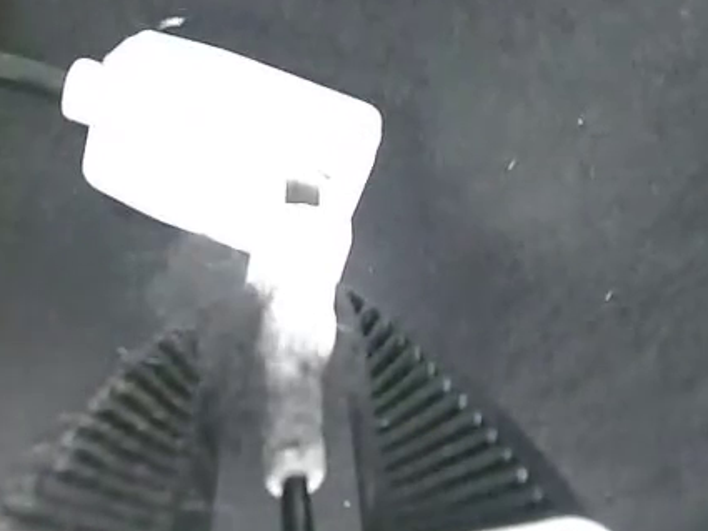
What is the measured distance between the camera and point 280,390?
12.2cm

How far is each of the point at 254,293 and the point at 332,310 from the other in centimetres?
1.3

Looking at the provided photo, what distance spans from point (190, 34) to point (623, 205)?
0.313 ft

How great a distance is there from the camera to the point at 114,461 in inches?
3.64

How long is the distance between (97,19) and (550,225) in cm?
10.1

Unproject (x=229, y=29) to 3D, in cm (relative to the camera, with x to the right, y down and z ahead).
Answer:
(-2.4, -4.5, 14.1)

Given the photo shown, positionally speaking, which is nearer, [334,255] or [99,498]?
[99,498]

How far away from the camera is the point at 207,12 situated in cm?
13.9

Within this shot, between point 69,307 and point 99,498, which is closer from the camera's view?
point 99,498

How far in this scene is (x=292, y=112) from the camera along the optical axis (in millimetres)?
128

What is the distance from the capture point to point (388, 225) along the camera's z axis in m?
0.16

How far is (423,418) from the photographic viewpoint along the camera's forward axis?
0.10 meters

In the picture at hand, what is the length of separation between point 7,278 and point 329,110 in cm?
9.0

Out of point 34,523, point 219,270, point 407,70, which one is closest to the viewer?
point 34,523

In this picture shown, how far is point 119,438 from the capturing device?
9.6 centimetres

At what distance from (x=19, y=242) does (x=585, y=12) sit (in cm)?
12.7

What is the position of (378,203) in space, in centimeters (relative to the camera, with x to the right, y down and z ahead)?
(0.5, -1.3, 16.0)

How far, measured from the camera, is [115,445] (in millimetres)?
95

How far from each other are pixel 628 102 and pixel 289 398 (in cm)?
8.8

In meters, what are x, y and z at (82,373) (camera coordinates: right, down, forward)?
(-0.066, 0.026, 0.183)

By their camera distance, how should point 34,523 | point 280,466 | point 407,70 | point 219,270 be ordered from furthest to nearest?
point 219,270, point 407,70, point 280,466, point 34,523

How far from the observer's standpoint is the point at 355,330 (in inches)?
4.84
